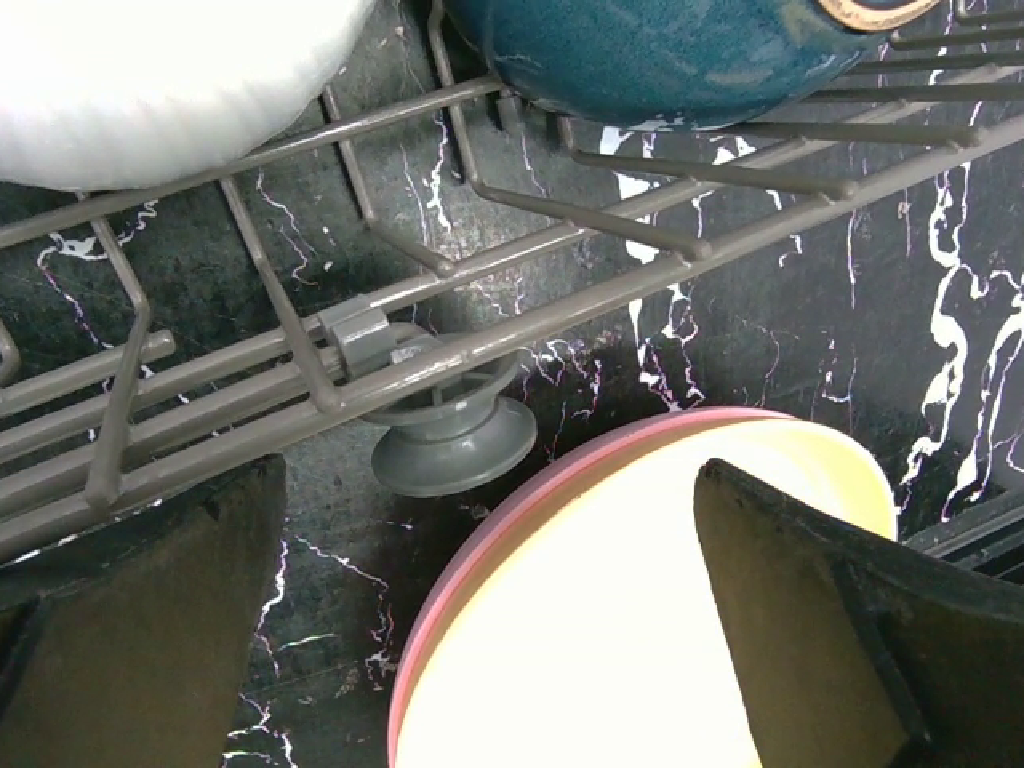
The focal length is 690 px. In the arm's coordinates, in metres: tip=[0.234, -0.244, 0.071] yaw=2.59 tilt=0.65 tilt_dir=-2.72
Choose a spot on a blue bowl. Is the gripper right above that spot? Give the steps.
Blue bowl: pixel (644, 64)
Going straight down, the gripper lands at: (410, 387)
Error right in the image ≈ 0.031 m
Error up in the image ≈ 0.081 m
Image right, in the arm's axes = (cos(yaw), sin(yaw)) = (cos(2.59), sin(2.59)) = (-0.852, 0.524)
Image up, in the arm's axes = (-sin(yaw), cos(yaw)) = (-0.524, -0.852)
Move = error right × image right + error up × image up = 0.031 × (-0.852, 0.524) + 0.081 × (-0.524, -0.852) = (-0.069, -0.053) m
Target = tip + move = (0.234, -0.244) + (-0.069, -0.053) = (0.165, -0.297) m
Length of the move = √((-0.069)² + (-0.053)²) = 0.087 m
Lined up (within 0.02 m)? 0.087 ≥ 0.02, so no
